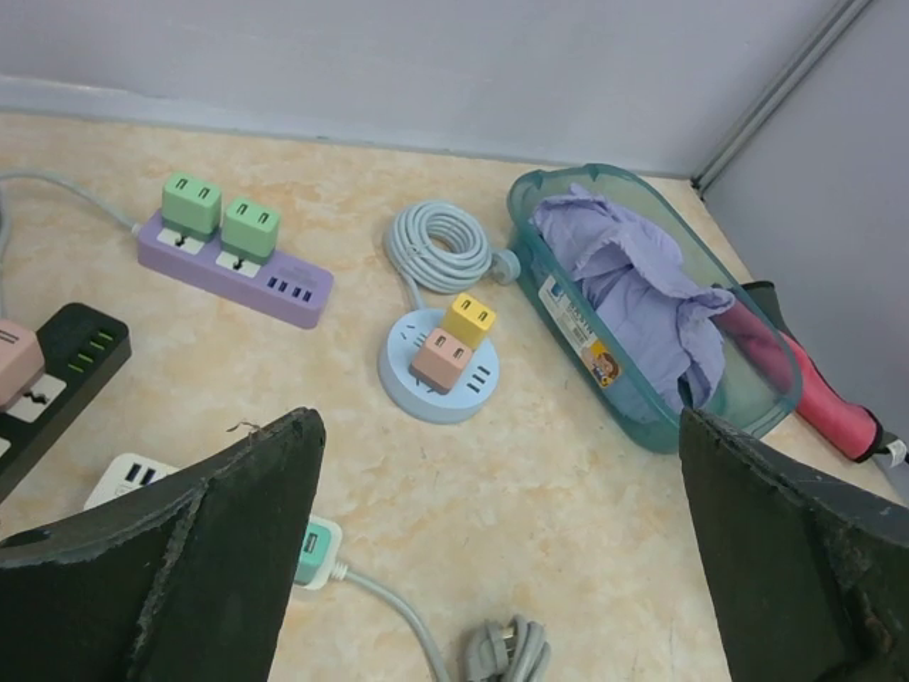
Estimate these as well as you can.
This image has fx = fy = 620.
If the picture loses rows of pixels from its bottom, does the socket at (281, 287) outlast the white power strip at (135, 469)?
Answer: yes
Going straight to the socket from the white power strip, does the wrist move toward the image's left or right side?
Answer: right
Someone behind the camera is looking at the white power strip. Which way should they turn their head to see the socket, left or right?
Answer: right
